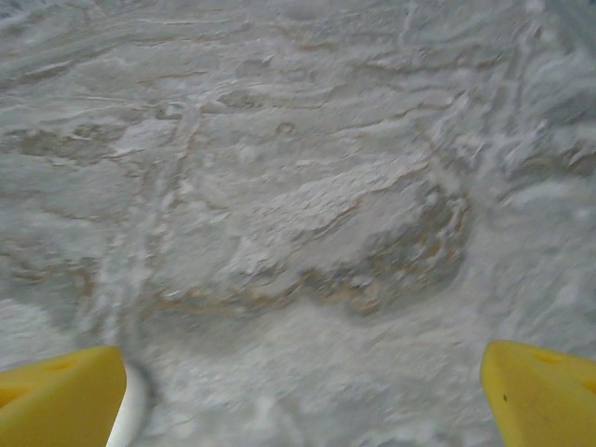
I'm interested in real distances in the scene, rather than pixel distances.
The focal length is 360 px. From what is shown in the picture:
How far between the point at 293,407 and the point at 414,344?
74mm

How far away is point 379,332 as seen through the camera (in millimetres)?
205

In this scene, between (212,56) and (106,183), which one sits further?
(212,56)

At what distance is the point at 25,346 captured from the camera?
0.761 feet

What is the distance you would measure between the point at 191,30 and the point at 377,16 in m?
0.178

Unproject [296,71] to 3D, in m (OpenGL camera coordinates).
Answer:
(-0.002, 0.129, -0.306)

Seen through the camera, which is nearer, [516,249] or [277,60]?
[516,249]

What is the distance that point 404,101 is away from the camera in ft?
0.902

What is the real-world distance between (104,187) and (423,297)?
0.244 metres

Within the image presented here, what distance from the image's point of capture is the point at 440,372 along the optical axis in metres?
0.192

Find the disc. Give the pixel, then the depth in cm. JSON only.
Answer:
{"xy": [132, 406], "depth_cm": 19.3}

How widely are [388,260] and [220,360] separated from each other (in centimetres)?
11.7

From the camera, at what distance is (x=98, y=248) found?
0.257 meters

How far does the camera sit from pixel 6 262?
263mm

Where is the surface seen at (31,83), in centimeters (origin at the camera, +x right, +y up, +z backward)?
(-26.2, 13.7, -35.2)

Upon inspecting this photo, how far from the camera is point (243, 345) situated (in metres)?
0.213

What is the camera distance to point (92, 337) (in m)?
0.228

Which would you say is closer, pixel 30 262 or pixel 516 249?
pixel 516 249
